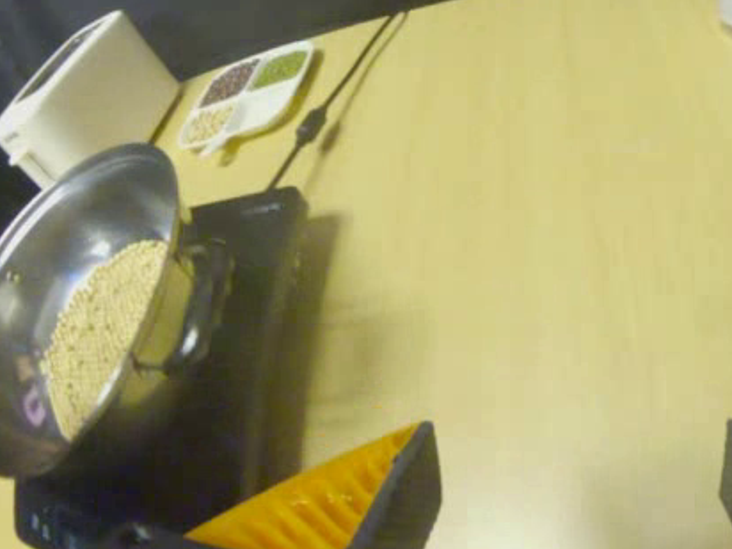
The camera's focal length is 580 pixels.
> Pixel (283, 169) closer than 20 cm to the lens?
nope
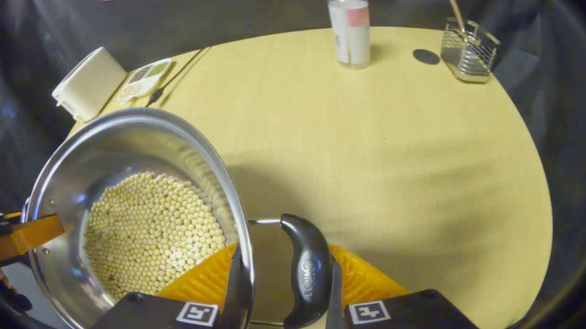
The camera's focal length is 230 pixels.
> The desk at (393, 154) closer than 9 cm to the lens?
nope
